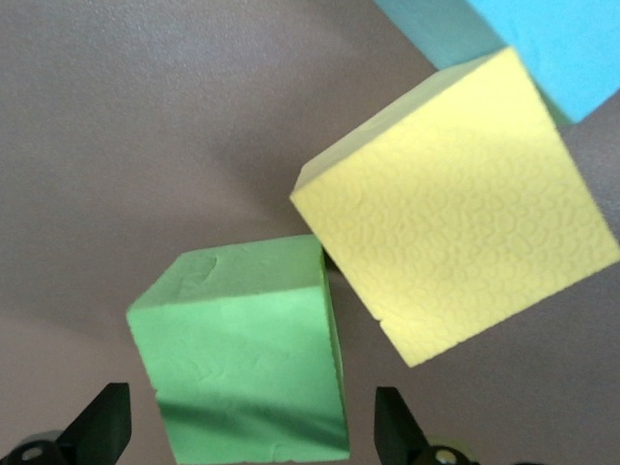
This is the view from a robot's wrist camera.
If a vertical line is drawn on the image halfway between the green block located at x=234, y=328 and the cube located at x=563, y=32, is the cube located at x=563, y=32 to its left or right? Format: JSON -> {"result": "right"}
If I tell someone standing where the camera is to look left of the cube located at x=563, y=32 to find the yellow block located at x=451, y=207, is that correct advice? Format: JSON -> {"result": "yes"}
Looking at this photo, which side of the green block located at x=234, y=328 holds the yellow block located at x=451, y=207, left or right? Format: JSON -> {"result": "right"}
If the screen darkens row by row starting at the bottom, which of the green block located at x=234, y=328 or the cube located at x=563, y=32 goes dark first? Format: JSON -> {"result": "the green block"}
